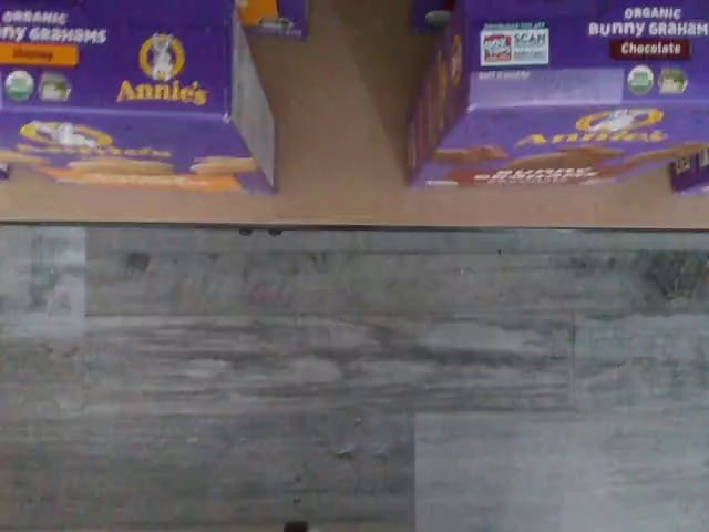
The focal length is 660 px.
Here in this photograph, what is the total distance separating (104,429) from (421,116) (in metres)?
0.331

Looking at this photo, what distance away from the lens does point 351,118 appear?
0.446 m

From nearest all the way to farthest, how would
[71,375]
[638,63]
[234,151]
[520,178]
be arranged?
[638,63] → [234,151] → [520,178] → [71,375]

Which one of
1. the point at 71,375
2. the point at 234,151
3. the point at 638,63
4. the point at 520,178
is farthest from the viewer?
the point at 71,375

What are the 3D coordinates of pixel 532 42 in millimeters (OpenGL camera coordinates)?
(61, 86, -245)

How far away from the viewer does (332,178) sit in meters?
0.445

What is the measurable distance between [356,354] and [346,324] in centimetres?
2.4

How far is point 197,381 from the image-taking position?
1.658 ft

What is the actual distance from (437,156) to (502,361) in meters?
0.234

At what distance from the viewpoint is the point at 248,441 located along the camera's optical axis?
0.506m

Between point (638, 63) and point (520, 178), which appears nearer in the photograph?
point (638, 63)

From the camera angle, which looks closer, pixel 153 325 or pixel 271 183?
pixel 271 183

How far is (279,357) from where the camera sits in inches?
20.04

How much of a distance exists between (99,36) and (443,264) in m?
0.327

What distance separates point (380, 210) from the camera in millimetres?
447

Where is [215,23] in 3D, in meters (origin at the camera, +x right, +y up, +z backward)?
(-0.053, 0.091, -0.242)

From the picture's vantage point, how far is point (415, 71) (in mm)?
449

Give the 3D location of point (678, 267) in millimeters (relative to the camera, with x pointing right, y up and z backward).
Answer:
(246, 8, -525)

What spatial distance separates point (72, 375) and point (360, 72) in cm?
30.5

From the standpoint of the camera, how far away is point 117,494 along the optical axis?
1.643ft

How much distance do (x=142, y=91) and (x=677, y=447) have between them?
0.472m

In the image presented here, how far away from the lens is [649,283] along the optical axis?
0.524 meters

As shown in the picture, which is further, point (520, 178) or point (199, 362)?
point (199, 362)
